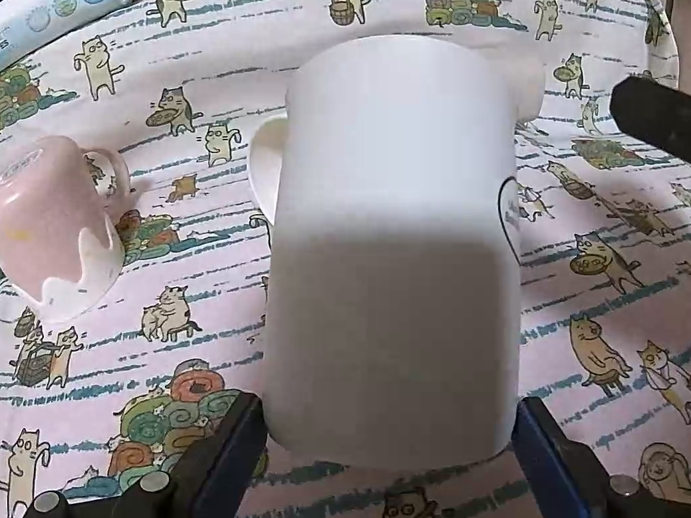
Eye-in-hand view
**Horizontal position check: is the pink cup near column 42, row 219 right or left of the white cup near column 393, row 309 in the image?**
left

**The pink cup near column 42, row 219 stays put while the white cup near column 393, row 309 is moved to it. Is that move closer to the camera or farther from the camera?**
farther

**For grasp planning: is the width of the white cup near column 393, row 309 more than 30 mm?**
yes

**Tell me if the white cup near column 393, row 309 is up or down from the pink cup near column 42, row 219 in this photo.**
down

